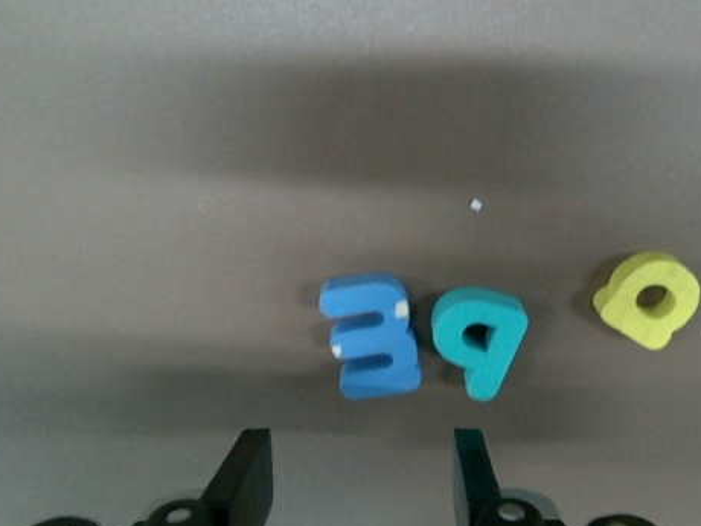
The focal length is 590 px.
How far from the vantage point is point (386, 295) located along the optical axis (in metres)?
0.17

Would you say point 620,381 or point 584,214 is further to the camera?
point 620,381

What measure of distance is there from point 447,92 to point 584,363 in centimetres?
9.3

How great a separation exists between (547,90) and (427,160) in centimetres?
3.6

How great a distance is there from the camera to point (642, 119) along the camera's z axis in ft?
0.48

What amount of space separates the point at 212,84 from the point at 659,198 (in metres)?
0.12

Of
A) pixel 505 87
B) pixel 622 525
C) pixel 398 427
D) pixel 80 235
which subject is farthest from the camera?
pixel 398 427

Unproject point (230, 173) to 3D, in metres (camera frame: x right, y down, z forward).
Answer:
(-0.032, -0.024, 0.159)

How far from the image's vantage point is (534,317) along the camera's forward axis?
0.17m

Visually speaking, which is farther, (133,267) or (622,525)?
(133,267)

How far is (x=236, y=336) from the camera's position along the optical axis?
7.06 inches

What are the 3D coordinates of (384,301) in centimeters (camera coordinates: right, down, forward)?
(1.0, 1.1, 16.8)

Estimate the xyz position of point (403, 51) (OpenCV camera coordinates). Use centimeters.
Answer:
(1.3, -5.3, 14.4)

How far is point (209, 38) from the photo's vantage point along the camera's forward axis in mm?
146

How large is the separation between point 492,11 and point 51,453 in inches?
7.44

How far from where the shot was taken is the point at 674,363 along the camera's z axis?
0.18m

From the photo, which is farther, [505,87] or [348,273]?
[348,273]

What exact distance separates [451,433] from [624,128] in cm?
10.7

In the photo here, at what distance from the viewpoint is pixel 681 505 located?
198 mm

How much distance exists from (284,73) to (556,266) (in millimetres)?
92

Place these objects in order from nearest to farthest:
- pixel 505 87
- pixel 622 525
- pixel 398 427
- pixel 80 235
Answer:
pixel 622 525
pixel 505 87
pixel 80 235
pixel 398 427

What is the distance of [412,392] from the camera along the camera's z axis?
185mm

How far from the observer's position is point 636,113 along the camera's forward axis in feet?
0.48
